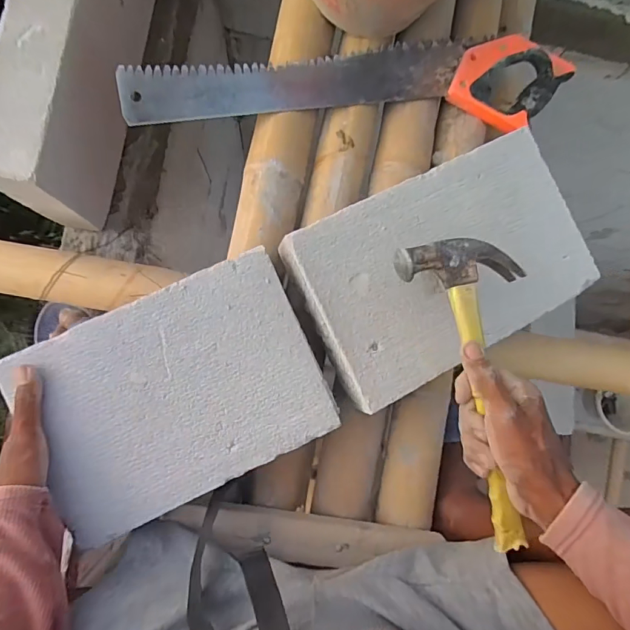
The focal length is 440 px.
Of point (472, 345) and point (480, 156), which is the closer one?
point (472, 345)

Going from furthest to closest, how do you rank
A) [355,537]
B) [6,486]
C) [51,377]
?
[355,537] > [51,377] > [6,486]

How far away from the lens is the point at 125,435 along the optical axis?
419mm

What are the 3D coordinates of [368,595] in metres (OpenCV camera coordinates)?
(0.047, 0.247, 0.385)

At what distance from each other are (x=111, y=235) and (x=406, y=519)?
22.64 inches

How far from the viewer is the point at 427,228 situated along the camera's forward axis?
1.524 feet

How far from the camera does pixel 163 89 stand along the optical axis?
0.50m

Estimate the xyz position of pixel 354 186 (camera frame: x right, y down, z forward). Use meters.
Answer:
(0.048, -0.159, 0.543)

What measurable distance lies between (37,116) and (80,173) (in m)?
0.11

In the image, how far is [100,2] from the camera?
0.54 metres

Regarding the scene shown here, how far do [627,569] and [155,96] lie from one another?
608 millimetres

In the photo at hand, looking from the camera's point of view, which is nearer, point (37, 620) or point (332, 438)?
point (37, 620)

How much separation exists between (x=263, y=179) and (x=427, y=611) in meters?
0.46

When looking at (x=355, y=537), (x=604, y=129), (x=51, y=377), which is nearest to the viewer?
(x=51, y=377)

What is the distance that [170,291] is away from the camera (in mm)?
427

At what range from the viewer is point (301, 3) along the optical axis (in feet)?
1.72

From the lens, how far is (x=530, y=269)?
0.49 meters

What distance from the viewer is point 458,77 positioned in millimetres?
549

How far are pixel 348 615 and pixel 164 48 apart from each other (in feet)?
2.68

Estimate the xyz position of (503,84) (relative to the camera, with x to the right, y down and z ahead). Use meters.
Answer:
(0.299, -0.366, 0.695)

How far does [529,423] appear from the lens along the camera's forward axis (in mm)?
348

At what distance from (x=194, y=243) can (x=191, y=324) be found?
0.31 m

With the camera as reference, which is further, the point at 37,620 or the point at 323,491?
the point at 323,491
